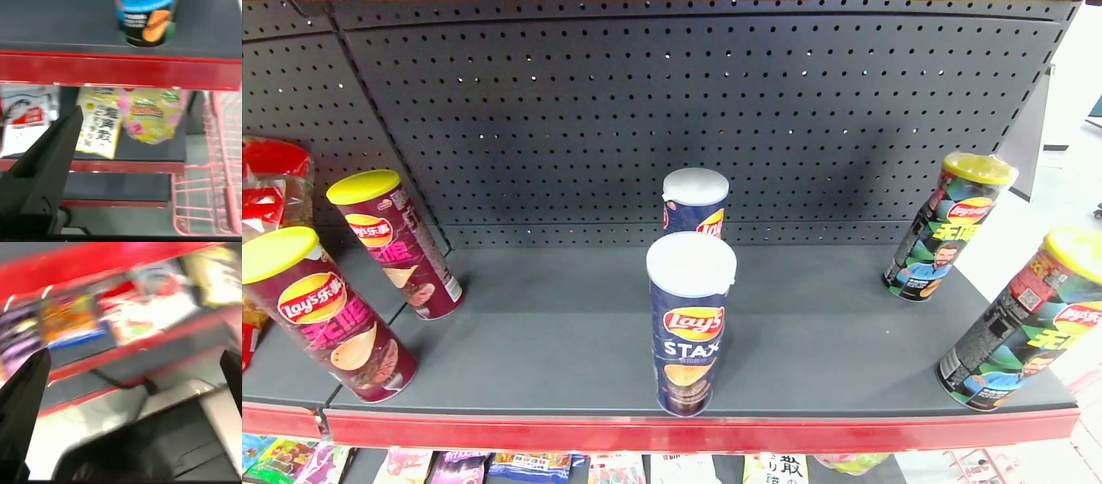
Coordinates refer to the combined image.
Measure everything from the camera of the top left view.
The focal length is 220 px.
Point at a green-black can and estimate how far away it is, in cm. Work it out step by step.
Position in the image: (144, 19)
Opposite edges: (118, 23), (174, 23)
Size in pixels = 174 − 118 = 56 px
True size ≈ 5.6 cm
Depth = focal length × true size / size in pixels = 220 × 5.6 / 56 = 22.0 cm
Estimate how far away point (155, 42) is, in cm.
22.6
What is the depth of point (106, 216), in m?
1.04
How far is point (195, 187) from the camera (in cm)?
104.5
